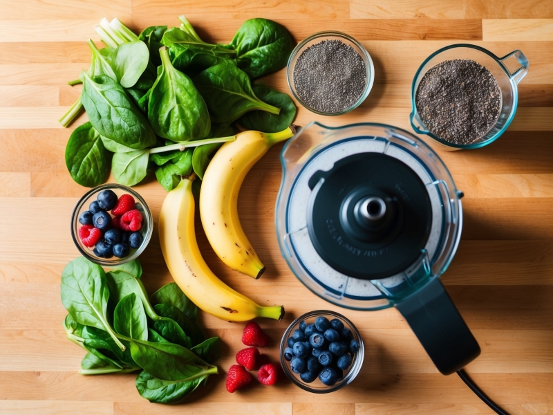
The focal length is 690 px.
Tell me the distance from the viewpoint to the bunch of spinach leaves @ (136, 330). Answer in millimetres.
Looks like 781 millimetres.
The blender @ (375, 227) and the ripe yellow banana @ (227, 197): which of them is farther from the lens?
The ripe yellow banana is farther.
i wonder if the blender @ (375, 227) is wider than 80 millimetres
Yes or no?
Yes.
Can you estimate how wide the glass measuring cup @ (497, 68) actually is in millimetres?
That'd be about 115 millimetres.
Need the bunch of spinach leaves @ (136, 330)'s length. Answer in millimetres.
It's 202 millimetres long.
